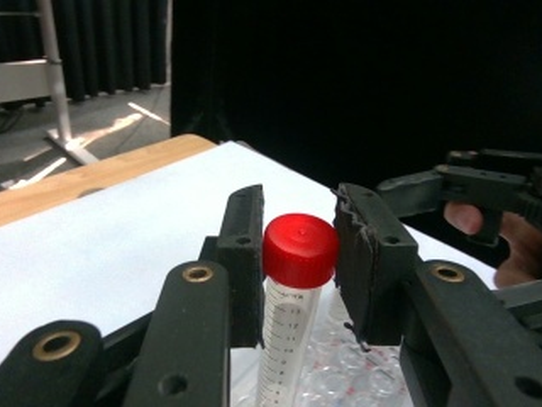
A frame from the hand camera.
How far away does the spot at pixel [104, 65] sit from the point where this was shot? 2.17 metres, roughly.
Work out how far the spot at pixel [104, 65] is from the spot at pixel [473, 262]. Around 2.30 metres, point to point.
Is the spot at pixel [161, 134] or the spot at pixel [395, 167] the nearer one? Closer: the spot at pixel [395, 167]
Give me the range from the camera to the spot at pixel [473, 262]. Approximately 0.46 metres.
